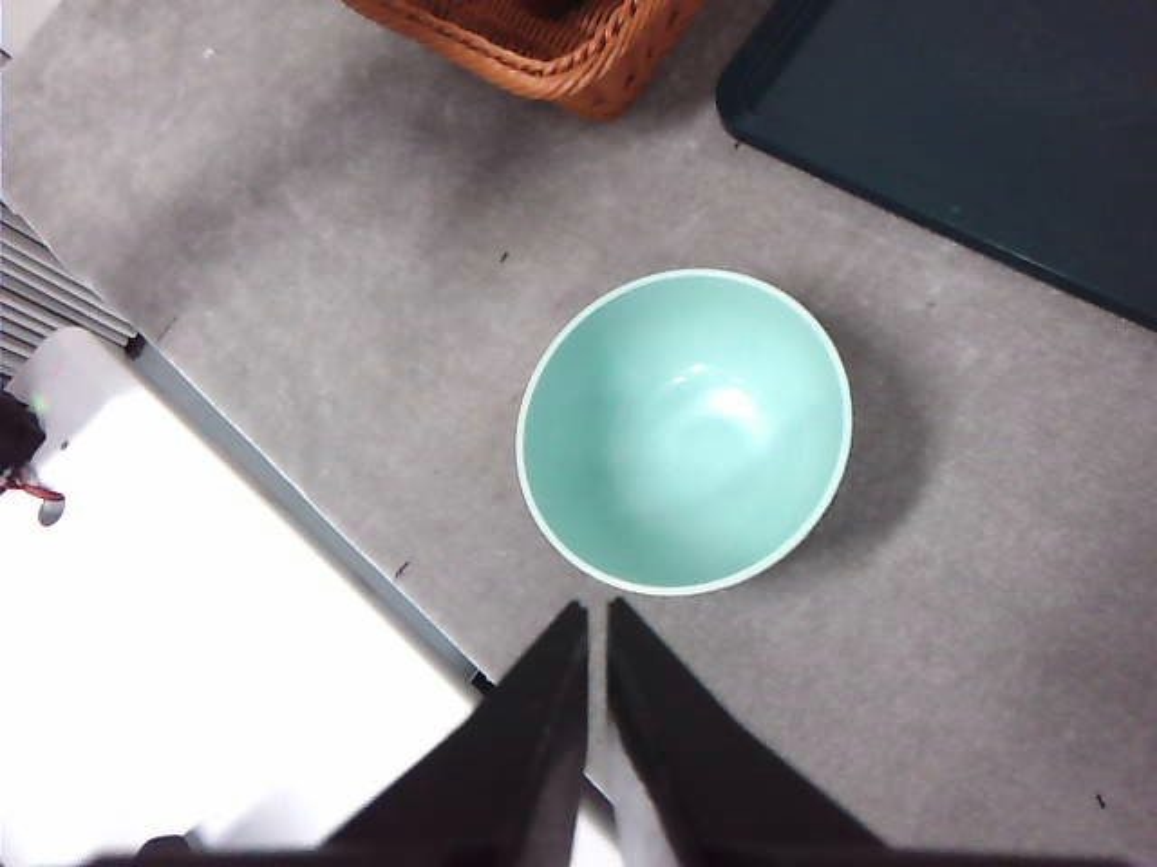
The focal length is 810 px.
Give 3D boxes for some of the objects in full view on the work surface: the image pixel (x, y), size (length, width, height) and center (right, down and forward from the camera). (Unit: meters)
- mint green bowl: [684, 432], [0.120, 0.118, 0.045], [0.041, 0.004, 0.314] m

